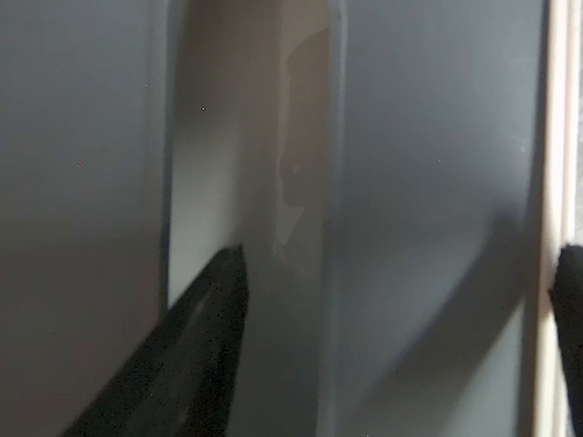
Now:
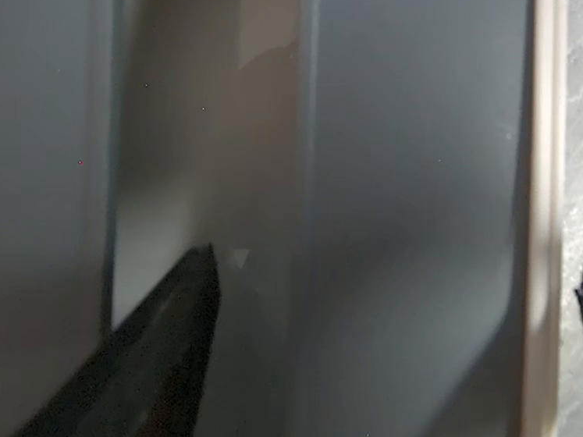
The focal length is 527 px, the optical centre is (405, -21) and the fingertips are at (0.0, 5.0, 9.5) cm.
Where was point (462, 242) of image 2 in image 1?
[479, 242]
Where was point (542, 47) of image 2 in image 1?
[555, 67]
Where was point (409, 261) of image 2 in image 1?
[429, 259]
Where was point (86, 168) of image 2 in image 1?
[145, 153]
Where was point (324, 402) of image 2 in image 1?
[350, 384]
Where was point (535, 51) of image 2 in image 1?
[548, 72]
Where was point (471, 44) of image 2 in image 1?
[490, 63]
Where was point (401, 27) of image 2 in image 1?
[422, 47]
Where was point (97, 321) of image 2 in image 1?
[157, 285]
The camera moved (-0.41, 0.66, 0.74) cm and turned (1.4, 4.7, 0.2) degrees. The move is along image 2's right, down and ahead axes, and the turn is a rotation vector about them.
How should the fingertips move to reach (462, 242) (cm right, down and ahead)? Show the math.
In image 1: (479, 242)
Lens distortion: small
With the camera's turn undone = (479, 242) rotated by (-1.4, -4.7, -0.2) degrees = (437, 256)
Shift in x = 437 − 462 = -25 px
Pixels from centre = 437 − 405 = 32 px
Depth = (focal length × move right − pixels from centre × move ahead) / shift = (527 × (-0.41) − 32 × 0.74) / (-25) = (-216.07 − 23.68) / (-25) = -239.75 / (-25) = 9.6 cm
Right of the camera ≈ 1.0 cm
Down from the camera ≈ 4.5 cm
From the fingertips = (right, down, depth) − fingertips = (1.0, 4.5, 9.6) − (0.0, 5.0, 9.5) = (1.0, -0.5, 0.1) cm
Is that point where the fingertips would close? yes
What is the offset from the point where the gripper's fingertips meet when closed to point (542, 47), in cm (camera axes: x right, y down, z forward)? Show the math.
In image 1: (555, 67)
Lens distortion: small
With the camera's turn undone = (555, 67) rotated by (-1.4, -4.7, -0.2) degrees = (510, 78)
Shift in x = 510 − 542 = -32 px
Pixels from centre = 510 − 405 = 105 px
Depth = (focal length × move right − pixels from centre × move ahead) / shift = (527 × (-0.41) − 105 × 0.74) / (-32) = (-216.07 − 77.7) / (-32) = -293.77 / (-32) = 9.2 cm
Right of the camera = (x − centre x) × depth / focal length = (542 − 405) × 9.2 / 527 = 2.4 cm
Down from the camera = (y − centre y) × depth / focal length = (47 − (-21)) × 9.2 / 527 = 1.2 cm
From the fingertips = (right, down, depth) − fingertips = (2.4, 1.2, 9.2) − (0.0, 5.0, 9.5) = (2.4, -3.8, -0.3) cm
Is that point where the fingertips would close? no
